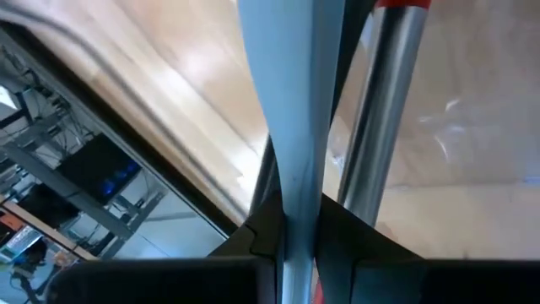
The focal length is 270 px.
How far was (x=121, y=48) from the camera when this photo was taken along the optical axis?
0.723 ft

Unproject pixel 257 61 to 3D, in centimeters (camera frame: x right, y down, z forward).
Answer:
(-0.4, -2.4, 7.1)

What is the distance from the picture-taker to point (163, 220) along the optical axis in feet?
10.94

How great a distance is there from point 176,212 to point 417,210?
300.8 centimetres

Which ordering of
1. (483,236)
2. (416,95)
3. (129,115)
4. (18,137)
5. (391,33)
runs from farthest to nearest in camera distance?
1. (18,137)
2. (129,115)
3. (483,236)
4. (416,95)
5. (391,33)

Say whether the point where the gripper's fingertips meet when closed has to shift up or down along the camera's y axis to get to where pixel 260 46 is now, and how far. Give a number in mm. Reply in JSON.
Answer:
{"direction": "up", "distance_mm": 46}

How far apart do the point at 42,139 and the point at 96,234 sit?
1069mm

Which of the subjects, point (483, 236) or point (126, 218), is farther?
point (126, 218)

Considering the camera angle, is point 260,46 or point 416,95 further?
point 416,95

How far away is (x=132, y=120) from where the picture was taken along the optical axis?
0.963 feet

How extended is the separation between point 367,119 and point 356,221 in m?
0.04

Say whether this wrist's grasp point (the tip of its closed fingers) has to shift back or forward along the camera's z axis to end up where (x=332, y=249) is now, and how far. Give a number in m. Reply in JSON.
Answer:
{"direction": "back", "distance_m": 0.034}

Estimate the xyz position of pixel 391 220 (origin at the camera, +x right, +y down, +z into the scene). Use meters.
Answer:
(0.098, 0.055, 0.225)

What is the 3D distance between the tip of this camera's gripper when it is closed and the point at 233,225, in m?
0.28

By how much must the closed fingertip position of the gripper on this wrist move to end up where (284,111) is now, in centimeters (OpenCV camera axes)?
(-0.7, -3.1, -3.4)

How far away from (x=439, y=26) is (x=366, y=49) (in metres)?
0.03

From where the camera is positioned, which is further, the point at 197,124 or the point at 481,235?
the point at 197,124

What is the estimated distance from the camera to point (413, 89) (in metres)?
0.14

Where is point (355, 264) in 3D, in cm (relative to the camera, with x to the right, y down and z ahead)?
(1.8, 2.4, 6.0)

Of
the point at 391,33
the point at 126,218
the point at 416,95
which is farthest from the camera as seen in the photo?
the point at 126,218

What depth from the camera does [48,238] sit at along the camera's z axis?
217.0cm

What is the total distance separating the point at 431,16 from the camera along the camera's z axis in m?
0.12

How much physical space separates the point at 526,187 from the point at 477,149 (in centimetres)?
3.8

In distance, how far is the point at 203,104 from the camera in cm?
22.6

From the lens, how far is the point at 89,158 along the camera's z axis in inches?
88.82

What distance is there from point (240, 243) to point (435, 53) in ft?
0.41

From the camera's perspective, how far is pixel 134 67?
0.23m
